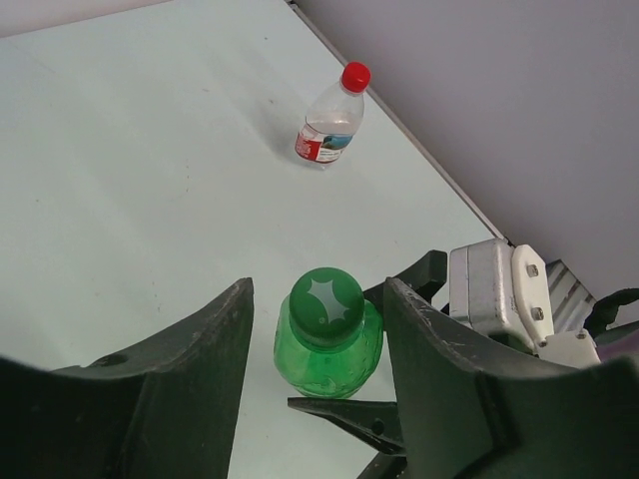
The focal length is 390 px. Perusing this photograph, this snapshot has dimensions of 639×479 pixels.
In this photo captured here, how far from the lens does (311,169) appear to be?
57.7 cm

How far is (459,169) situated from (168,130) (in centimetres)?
49.5

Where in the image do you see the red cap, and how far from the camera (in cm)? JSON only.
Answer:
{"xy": [356, 77], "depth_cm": 43.9}

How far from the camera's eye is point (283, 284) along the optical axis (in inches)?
19.40

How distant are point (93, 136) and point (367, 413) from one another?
1.552ft

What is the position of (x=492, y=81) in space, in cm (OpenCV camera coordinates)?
(26.0, -24.6, 59.1)

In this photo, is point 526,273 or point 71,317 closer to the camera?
point 526,273

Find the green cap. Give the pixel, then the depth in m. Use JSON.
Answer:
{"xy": [325, 305], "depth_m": 0.152}

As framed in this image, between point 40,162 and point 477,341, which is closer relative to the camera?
point 477,341

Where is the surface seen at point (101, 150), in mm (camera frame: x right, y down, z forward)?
(-278, -116, 486)

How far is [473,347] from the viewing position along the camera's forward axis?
0.282 ft

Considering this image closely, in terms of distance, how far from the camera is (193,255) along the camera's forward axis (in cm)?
47.0

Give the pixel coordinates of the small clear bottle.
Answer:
(325,126)

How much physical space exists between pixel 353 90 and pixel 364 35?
33.3 centimetres

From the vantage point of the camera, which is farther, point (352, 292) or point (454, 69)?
point (454, 69)

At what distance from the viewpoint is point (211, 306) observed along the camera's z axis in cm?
11.7

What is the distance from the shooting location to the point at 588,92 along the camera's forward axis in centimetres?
51.2

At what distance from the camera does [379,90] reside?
747 millimetres

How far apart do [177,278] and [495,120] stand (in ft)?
1.745

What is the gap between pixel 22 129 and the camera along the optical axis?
1.523 ft
